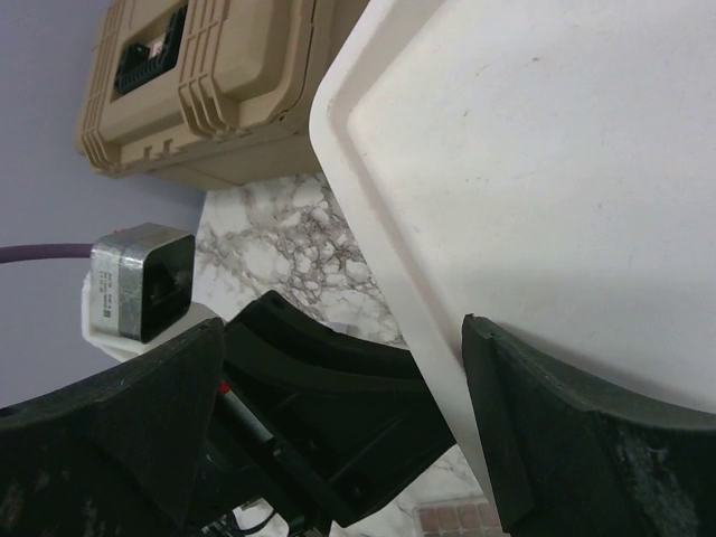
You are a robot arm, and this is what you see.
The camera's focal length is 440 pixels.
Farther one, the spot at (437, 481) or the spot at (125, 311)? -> Probably the spot at (437, 481).
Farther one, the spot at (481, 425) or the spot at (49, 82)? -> Probably the spot at (49, 82).
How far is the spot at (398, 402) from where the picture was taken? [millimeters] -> Roughly 184 mm.
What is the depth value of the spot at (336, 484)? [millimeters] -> Estimated at 183 mm.
